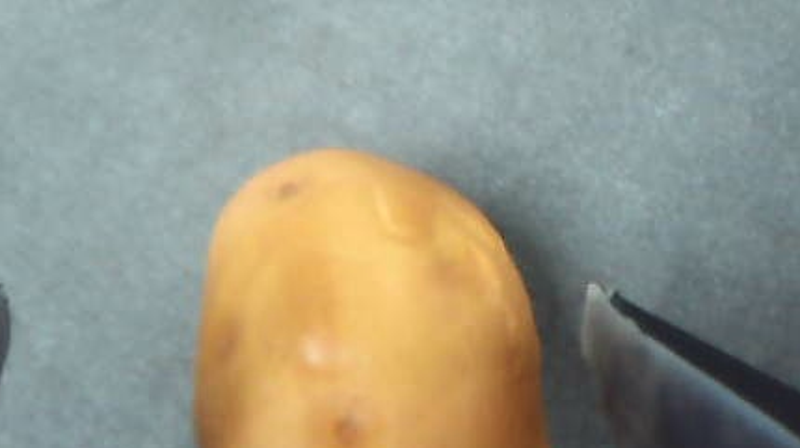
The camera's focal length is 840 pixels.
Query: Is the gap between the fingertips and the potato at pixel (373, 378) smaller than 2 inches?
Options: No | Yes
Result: Yes
